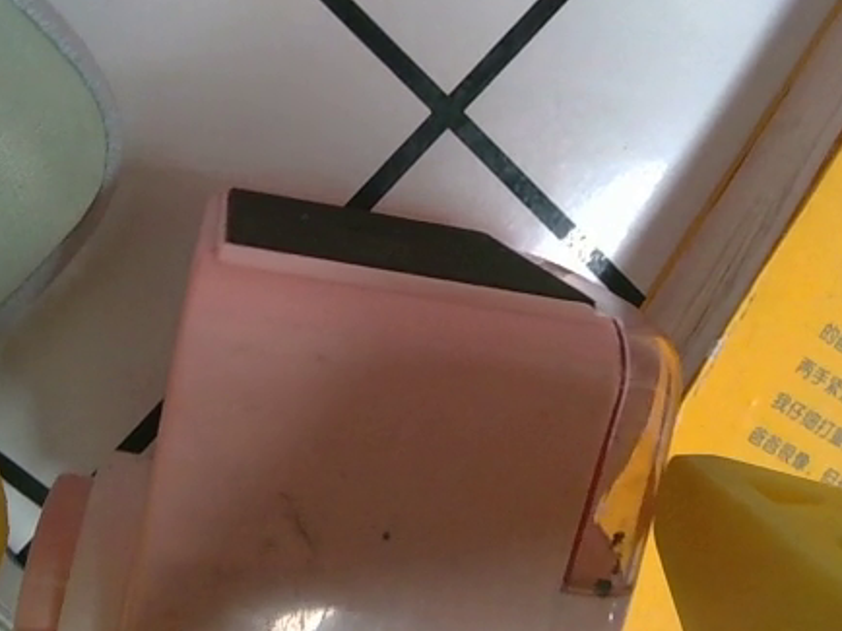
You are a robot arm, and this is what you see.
<question>Forward distance along the approach axis, fingertips to the yellow book seen at column 819, row 387 (metres)? Return JSON.</question>
<answer>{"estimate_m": 0.037}</answer>
<question>Does the end effector need a leftward or rightward shift to align with the yellow book seen at column 819, row 387? Return JSON.</question>
<answer>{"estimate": "right"}</answer>
